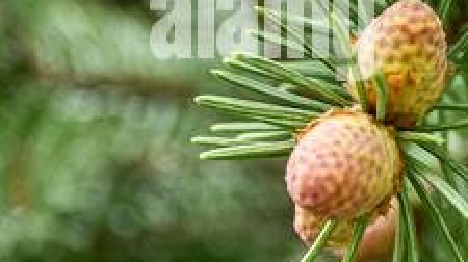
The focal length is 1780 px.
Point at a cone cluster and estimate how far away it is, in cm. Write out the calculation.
Pixel: (369, 144)
Edges: (327, 246), (423, 3)
Apparent span = √((423 − 327)² + (246 − 3)²) = 261 px
Real span ≈ 3.5 cm
Depth = focal length × real span ÷ apparent span = 1780 × 3.5 ÷ 261 = 23.9 cm
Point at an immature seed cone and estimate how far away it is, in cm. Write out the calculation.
Pixel: (404, 61)
Edges: (402, 125), (406, 1)
Apparent span = √((406 − 402)² + (125 − 1)²) = 124 px
Real span ≈ 1.7 cm
Depth = focal length × real span ÷ apparent span = 1780 × 1.7 ÷ 124 = 24.4 cm
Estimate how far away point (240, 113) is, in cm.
24.9
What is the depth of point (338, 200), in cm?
23.2
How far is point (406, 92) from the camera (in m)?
0.243
